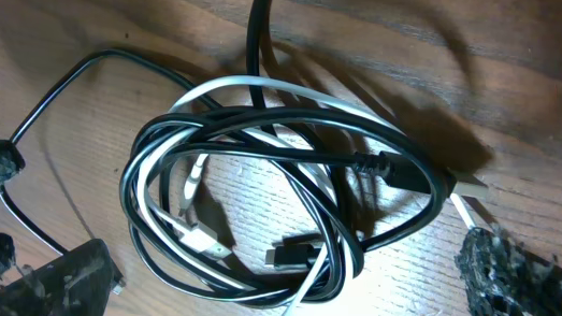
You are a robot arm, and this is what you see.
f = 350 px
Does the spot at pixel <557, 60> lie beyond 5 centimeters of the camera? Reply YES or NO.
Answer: YES
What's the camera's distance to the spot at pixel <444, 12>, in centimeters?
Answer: The spot at pixel <444, 12> sits 10.3 centimeters from the camera.
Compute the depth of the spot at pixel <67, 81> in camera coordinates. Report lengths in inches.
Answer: Looking through the camera, the spot at pixel <67, 81> is about 7.0 inches away.
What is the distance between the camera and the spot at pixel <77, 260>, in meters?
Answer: From the lens, the spot at pixel <77, 260> is about 0.081 meters away.
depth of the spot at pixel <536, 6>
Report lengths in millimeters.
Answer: From the lens, the spot at pixel <536, 6> is about 94 millimeters away.
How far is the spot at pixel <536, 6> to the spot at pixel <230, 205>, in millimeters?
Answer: The distance of the spot at pixel <536, 6> from the spot at pixel <230, 205> is about 137 millimeters.
